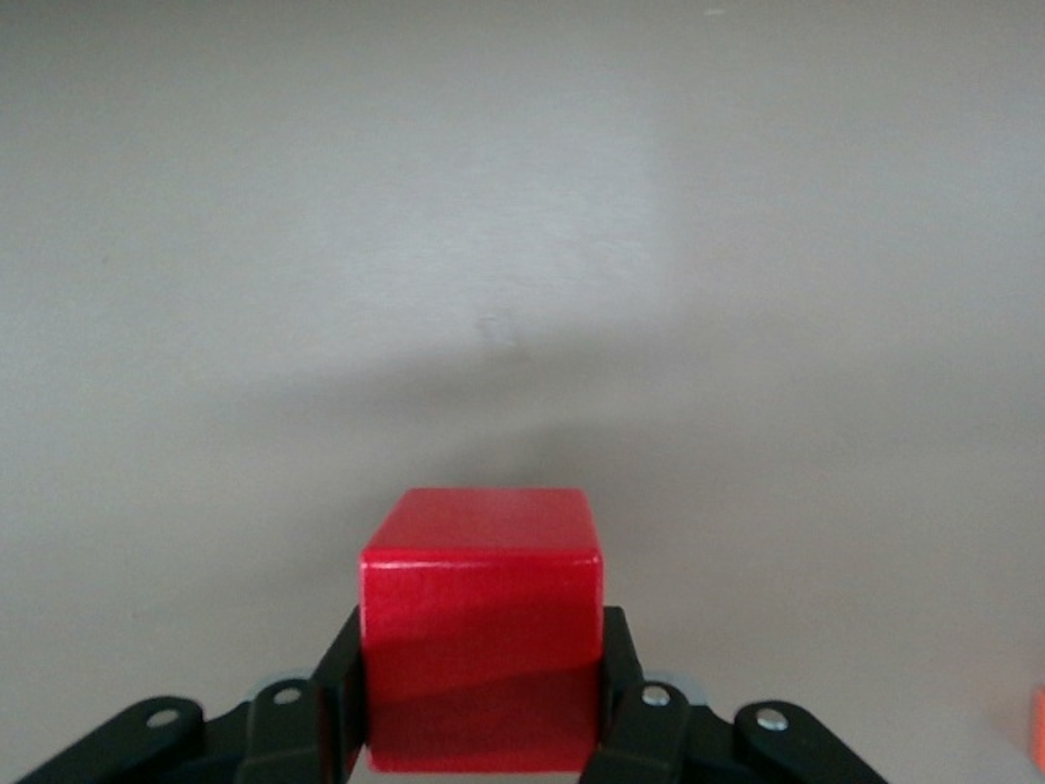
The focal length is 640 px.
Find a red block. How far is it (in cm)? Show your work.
Pixel: (480, 592)
Edge pixels: (363, 630), (601, 630)
Span in pixels = 601 - 363 = 238 px
Physical span ~ 5.0 cm
Depth = focal length * physical span / span in pixels = 640 * 5.0 / 238 = 13.4 cm
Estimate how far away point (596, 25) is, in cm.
31.4
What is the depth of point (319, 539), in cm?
34.8
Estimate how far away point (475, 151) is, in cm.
32.0
